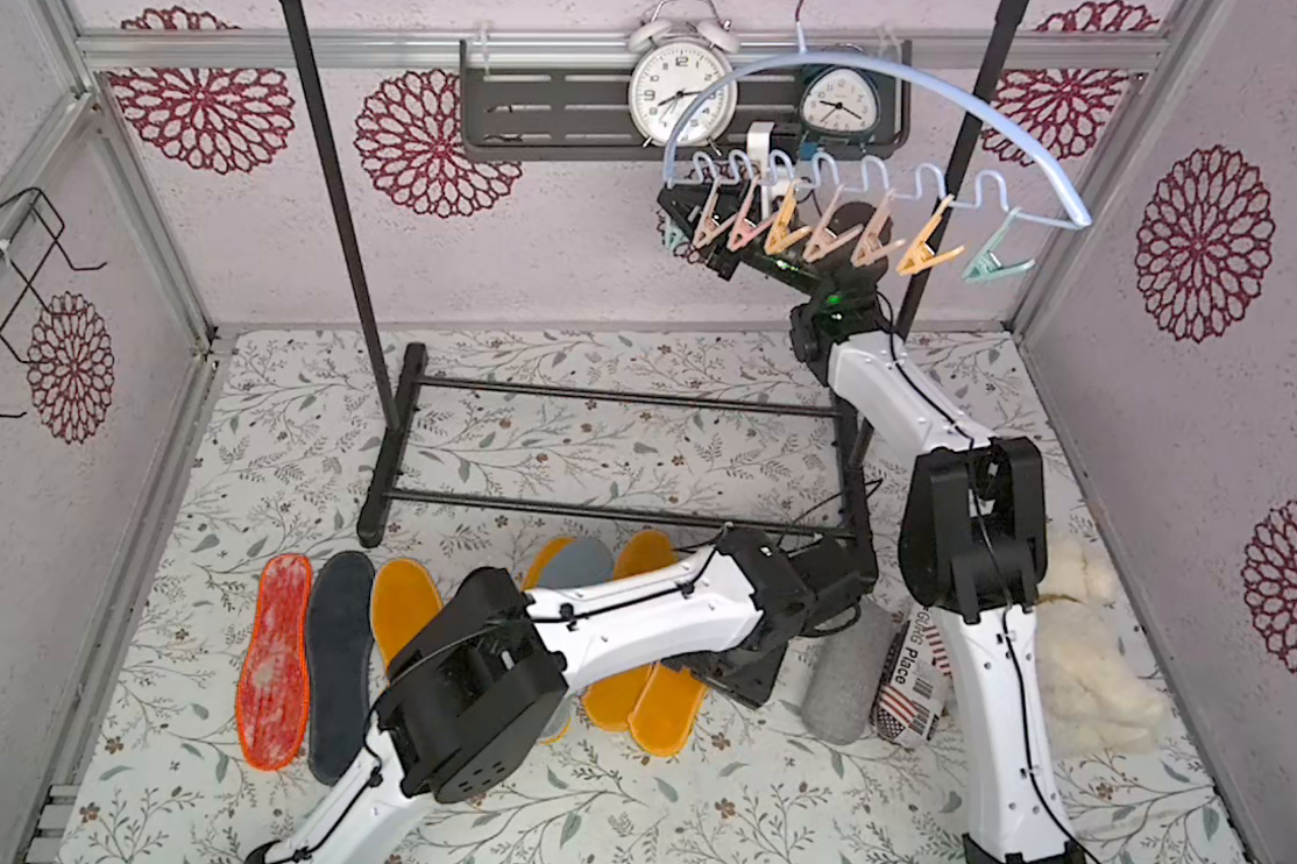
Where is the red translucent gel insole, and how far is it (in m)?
(275, 679), 0.902 m
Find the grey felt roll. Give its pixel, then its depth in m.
(842, 670), 0.883 m
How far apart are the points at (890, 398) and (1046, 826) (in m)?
0.348
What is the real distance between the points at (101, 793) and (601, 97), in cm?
86.7
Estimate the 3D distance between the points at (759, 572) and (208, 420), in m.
0.796
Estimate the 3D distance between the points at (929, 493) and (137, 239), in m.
0.990
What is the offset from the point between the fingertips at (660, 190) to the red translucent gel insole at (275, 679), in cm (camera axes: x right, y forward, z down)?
-39.8, 2.9, 50.2
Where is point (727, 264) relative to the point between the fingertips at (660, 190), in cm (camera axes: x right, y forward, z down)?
6.2, -2.6, 8.0
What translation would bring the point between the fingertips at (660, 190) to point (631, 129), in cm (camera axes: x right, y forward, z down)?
-2.5, 6.8, -8.3
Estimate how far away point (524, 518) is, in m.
1.038
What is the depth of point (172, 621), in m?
0.959
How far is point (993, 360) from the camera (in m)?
1.212
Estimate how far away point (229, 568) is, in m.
0.996
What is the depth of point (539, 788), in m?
0.843
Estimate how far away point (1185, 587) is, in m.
0.964
